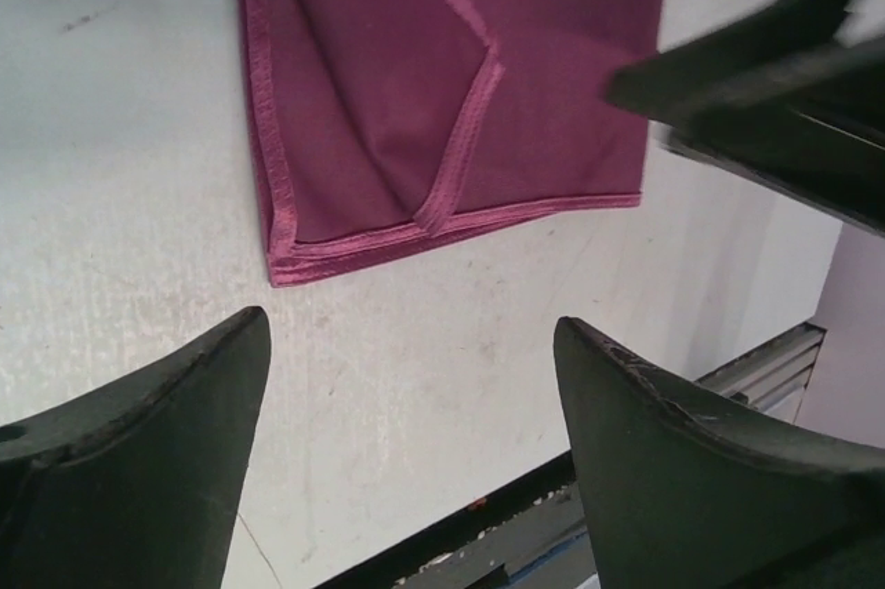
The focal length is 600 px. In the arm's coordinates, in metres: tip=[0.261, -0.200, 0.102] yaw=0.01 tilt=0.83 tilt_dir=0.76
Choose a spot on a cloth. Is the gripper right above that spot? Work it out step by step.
Cloth: pixel (439, 37)
Spot straight below the gripper: (253, 240)
Error right in the image ~ 0.082 m
Error up in the image ~ 0.070 m
Image right, in the arm's axes = (cos(yaw), sin(yaw)) = (cos(0.01), sin(0.01)) = (1.000, 0.010)
Image up, in the arm's axes = (-sin(yaw), cos(yaw)) = (-0.010, 1.000)
Move = error right * image right + error up * image up = 0.082 * (1.000, 0.010) + 0.070 * (-0.010, 1.000) = (0.081, 0.071) m
Goal = tip + move = (0.261, -0.200) + (0.081, 0.071) = (0.342, -0.129) m
Distance to move = sqrt(0.081**2 + 0.071**2) = 0.108 m
Lined up (within 0.02 m)? 0.108 >= 0.02, so no
